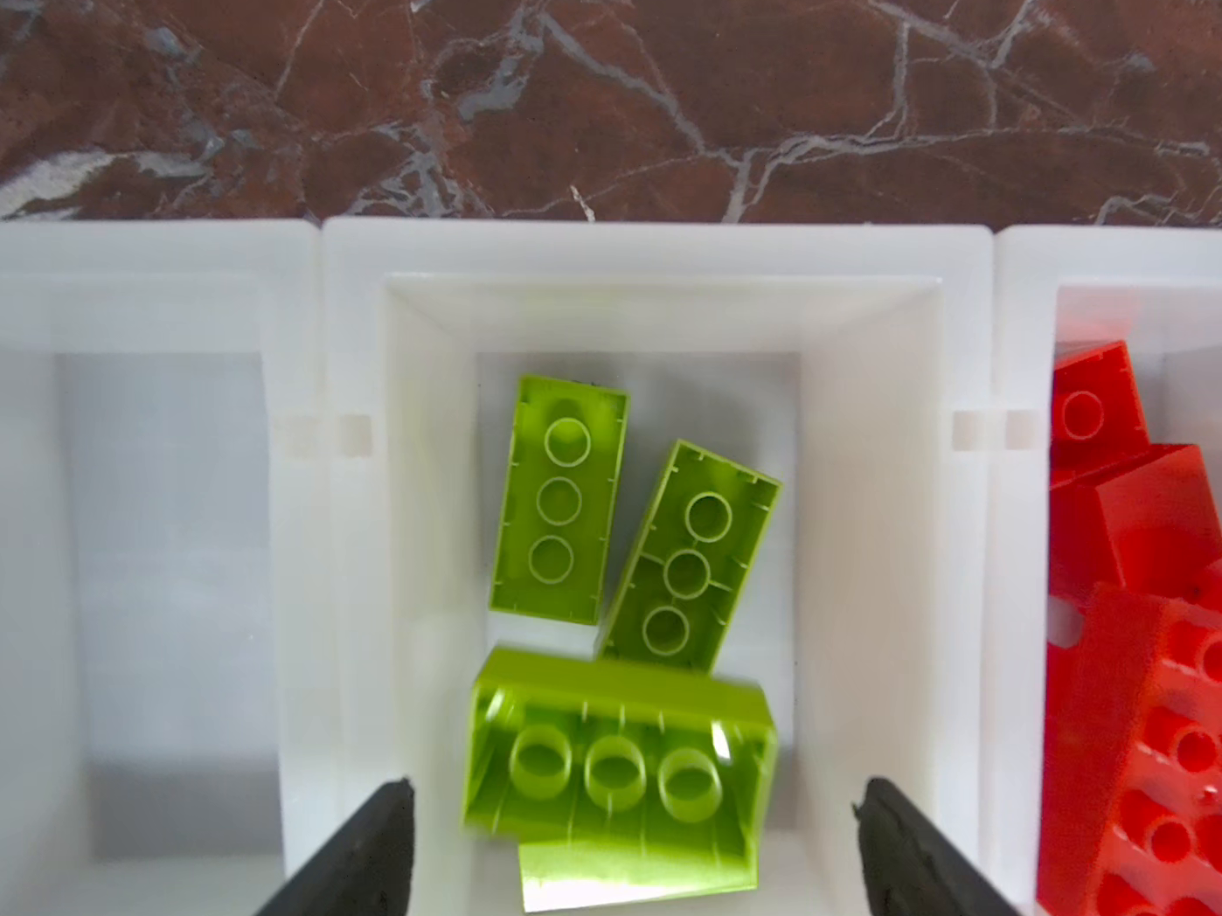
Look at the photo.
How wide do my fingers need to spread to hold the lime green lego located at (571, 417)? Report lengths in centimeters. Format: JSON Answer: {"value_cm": 3}
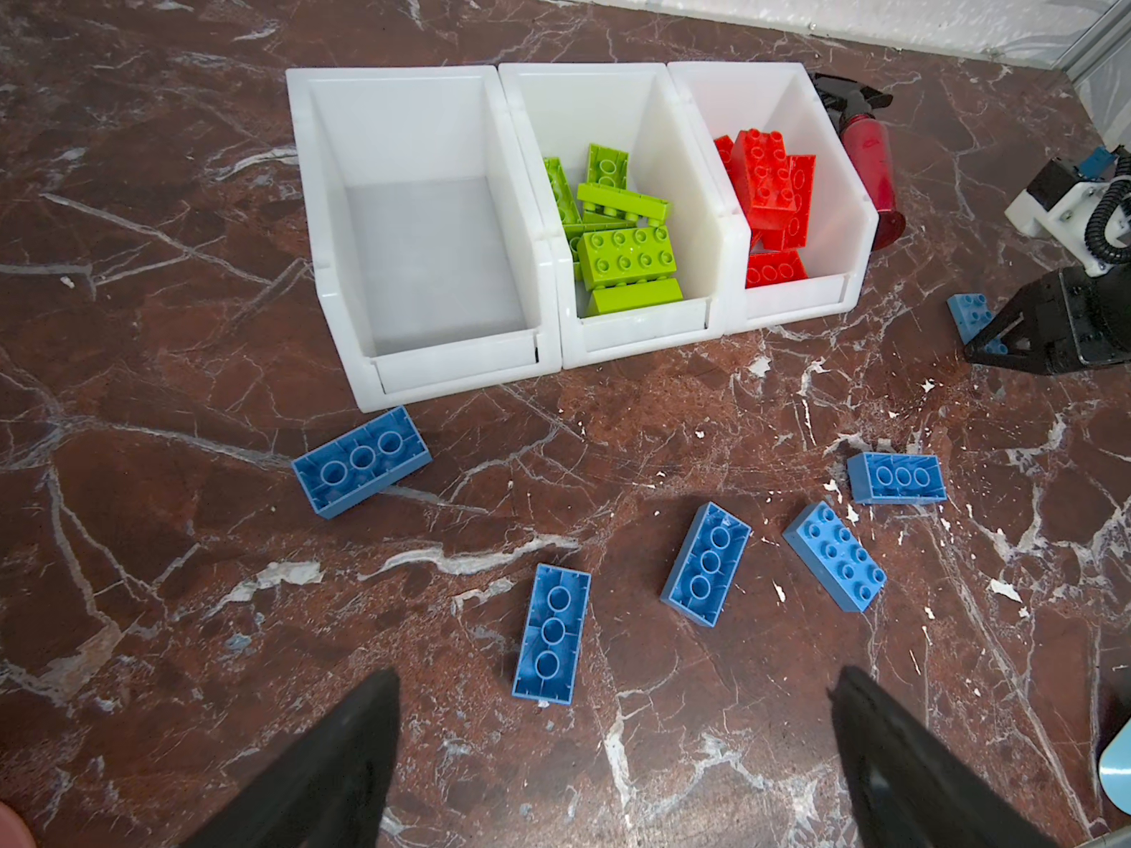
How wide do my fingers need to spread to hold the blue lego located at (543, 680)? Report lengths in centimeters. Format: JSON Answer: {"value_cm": 3}
